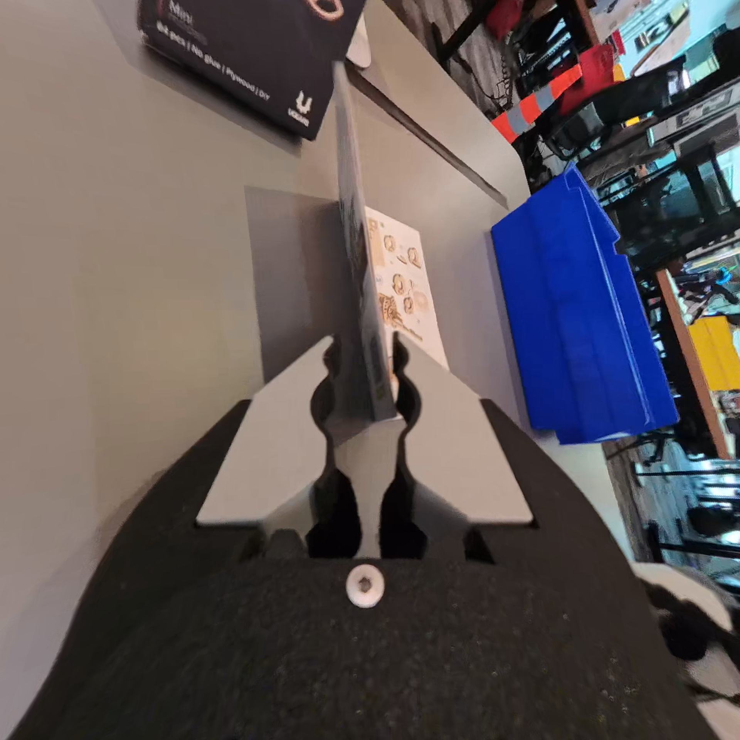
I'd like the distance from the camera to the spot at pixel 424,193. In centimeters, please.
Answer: 31.6 cm
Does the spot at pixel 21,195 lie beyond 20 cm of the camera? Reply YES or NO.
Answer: NO
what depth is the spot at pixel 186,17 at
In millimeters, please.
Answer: 146 mm
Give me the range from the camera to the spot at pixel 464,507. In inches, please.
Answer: 2.6 in
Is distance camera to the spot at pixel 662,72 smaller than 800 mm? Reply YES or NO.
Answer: NO
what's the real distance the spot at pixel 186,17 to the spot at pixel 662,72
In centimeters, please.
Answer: 266.2 cm
